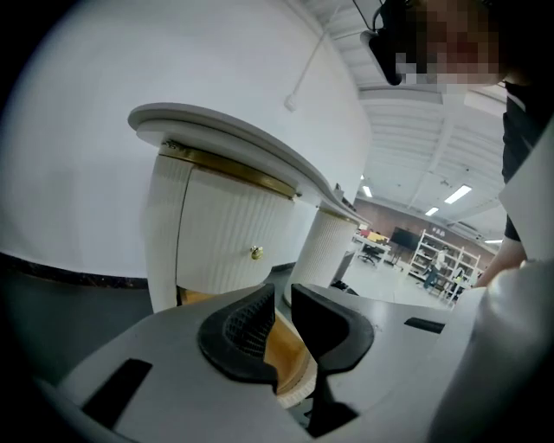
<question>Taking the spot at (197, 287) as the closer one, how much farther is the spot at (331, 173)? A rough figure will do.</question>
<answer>approx. 1104 mm</answer>
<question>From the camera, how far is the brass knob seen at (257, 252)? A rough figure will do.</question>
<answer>approx. 240 mm</answer>
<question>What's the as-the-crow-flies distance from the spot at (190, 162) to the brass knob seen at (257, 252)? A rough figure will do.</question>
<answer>approx. 188 mm</answer>
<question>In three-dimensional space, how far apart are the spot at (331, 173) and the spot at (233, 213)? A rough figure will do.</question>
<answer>approx. 1394 mm</answer>
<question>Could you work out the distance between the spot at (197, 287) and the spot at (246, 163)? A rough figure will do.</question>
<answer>approx. 241 mm</answer>
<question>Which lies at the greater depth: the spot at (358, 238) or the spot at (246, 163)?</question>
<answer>the spot at (358, 238)</answer>
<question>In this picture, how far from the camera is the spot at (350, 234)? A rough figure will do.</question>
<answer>approx. 745 mm</answer>
